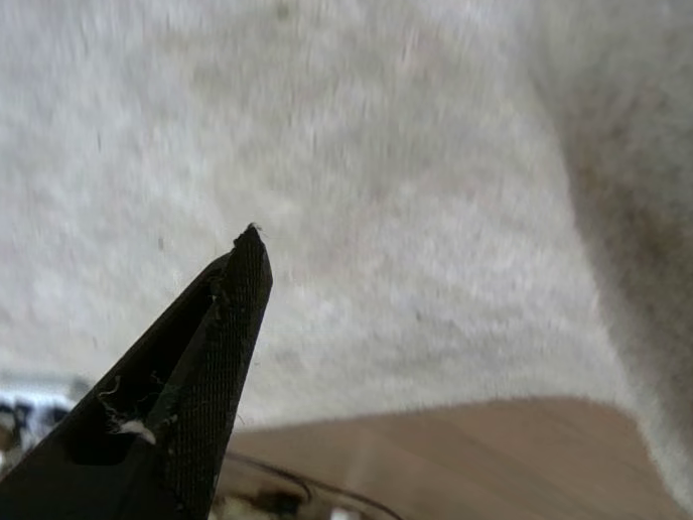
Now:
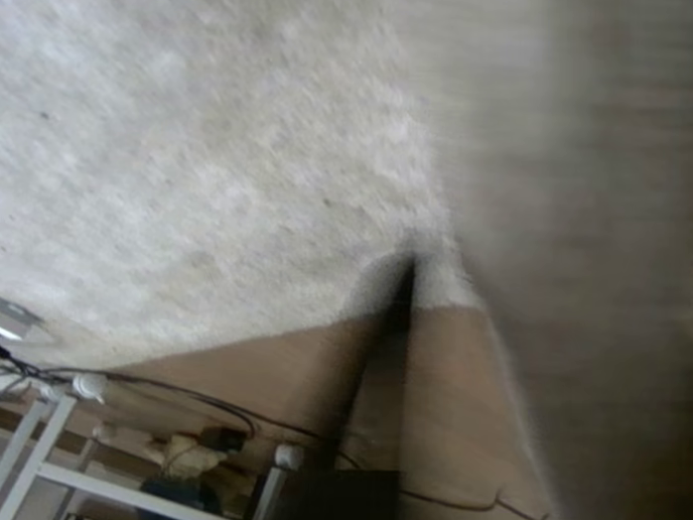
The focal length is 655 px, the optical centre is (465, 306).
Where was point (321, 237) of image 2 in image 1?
[408, 342]
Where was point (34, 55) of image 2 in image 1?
[162, 200]
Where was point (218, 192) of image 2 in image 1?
[313, 306]
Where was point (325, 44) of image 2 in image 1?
[438, 201]
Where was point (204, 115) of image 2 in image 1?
[313, 248]
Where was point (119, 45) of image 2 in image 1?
[243, 195]
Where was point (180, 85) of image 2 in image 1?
[295, 225]
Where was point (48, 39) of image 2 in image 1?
[178, 189]
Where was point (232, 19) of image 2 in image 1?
[353, 180]
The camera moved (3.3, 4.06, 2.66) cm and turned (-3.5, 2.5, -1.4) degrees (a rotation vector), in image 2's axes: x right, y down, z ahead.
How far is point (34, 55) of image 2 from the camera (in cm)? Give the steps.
Match in image 1: (162, 200)
Lens distortion: too large to triangulate
Estimated depth ≈ 32.1 cm
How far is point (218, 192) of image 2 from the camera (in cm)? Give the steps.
Match in image 1: (313, 306)
Lens distortion: small
With the camera's turn undone = (313, 306) rotated by (3.5, -2.5, 1.4) degrees = (283, 262)
Parallax in y = 262 - 192 = 70 px
Pixels from centre = 262 - 306 = -44 px
Depth = (focal length · move down - pixels from centre · move ahead) / parallax = (655 · 4.06 - (-44) · 2.66) / 70 = (2659.3 - (-117.04)) / 70 = 2776.34 / 70 = 39.7 cm
